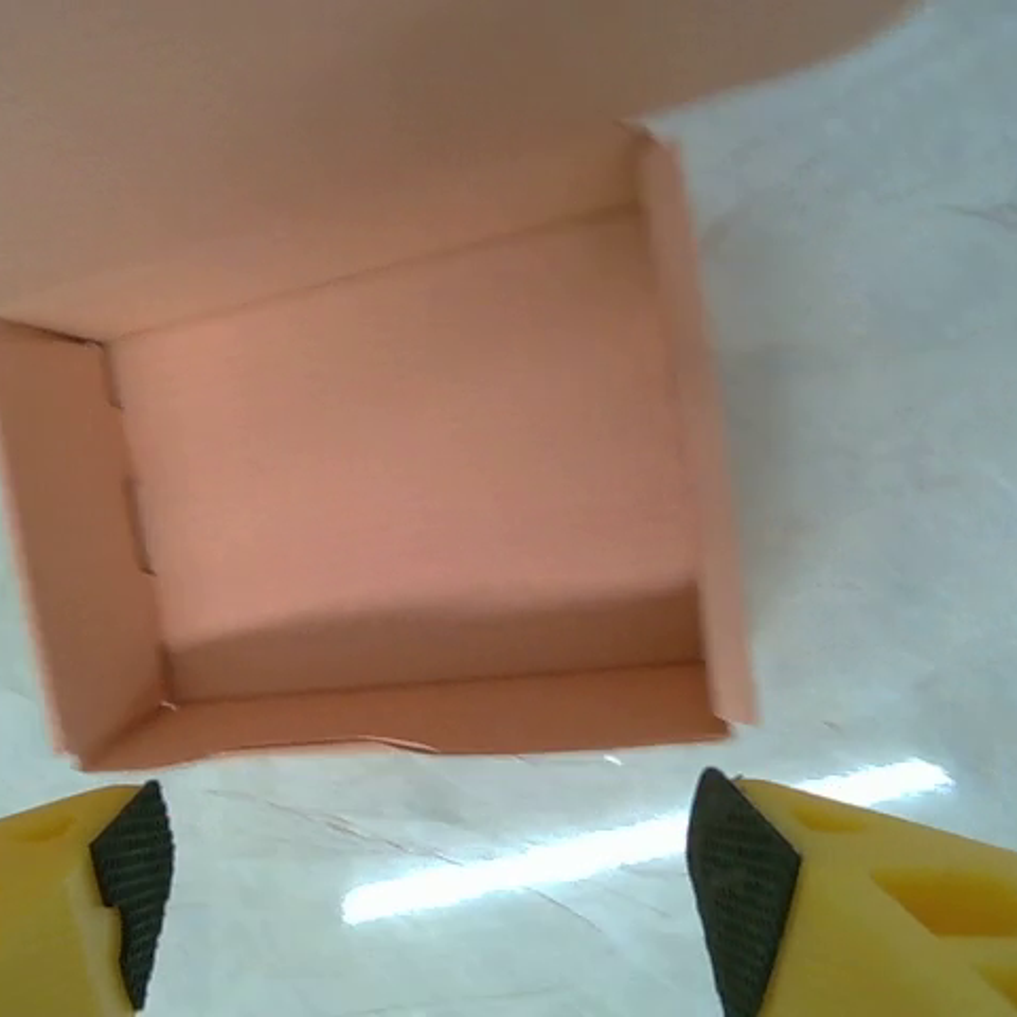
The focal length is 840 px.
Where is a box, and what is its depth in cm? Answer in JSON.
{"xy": [409, 503], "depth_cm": 19.9}
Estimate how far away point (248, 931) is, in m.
0.23
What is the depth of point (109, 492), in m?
0.22
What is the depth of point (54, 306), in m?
0.18
